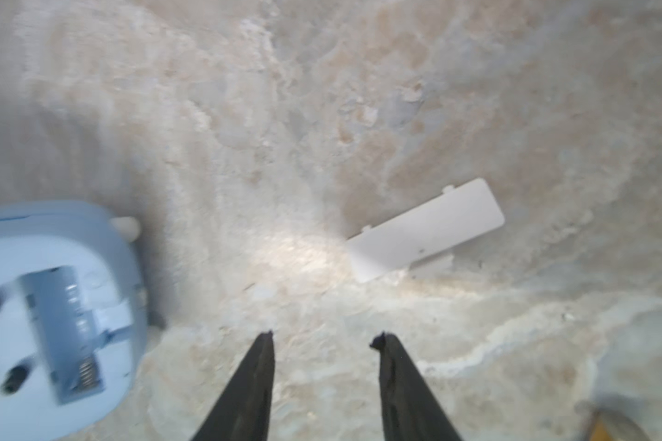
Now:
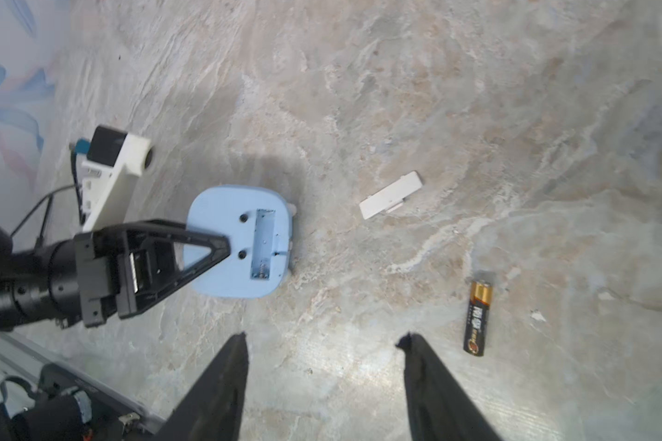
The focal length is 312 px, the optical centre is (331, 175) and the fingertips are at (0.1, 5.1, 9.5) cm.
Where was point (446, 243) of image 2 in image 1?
[543, 337]
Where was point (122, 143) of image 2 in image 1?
out of view
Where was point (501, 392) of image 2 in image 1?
out of view
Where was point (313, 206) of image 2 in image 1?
[243, 238]
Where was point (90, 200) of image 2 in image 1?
out of view
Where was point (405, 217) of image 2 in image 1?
[451, 278]
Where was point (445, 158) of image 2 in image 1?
[569, 147]
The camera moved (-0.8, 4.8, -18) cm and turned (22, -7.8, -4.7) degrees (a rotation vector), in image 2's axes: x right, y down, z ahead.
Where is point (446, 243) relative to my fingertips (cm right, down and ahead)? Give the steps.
Same point in image 1: (543, 337)
Lens distortion: small
With the camera's turn undone = (543, 337) rotated by (-22, 7.8, 4.7) degrees = (696, 620)
Parallax in y = 620 - 243 = 377 px
Pixels from centre = 620 - 175 = 445 px
Depth = (focal length × move down - pixels from centre × move ahead) / parallax = (312 × 4.8 - 445 × (-18)) / 377 = (1497.6 - (-8010)) / 377 = 9507.6 / 377 = 25.2 cm
Right of the camera ≈ 9.3 cm
Down from the camera ≈ 5.2 cm
Offset = (right, down, depth) - fingertips = (9.3, 5.2, 25.2) - (0.1, 5.1, 9.5) = (9.2, 0.1, 15.7) cm
Would closing now pinch that exact spot? no
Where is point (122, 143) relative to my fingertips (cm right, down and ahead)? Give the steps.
Same point in image 1: out of view, so can't triangulate
Depth by eye ≈ 26.7 cm
Right of the camera = (x - centre x) × depth / focal length = (122 - 331) × 26.7 / 312 = -17.9 cm
Down from the camera = (y - centre y) × depth / focal length = (143 - 175) × 26.7 / 312 = -2.7 cm
Offset = (right, down, depth) - fingertips = (-17.9, -2.7, 26.7) - (0.1, 5.1, 9.5) = (-18.0, -7.8, 17.2) cm
Would closing now pinch that exact spot? no
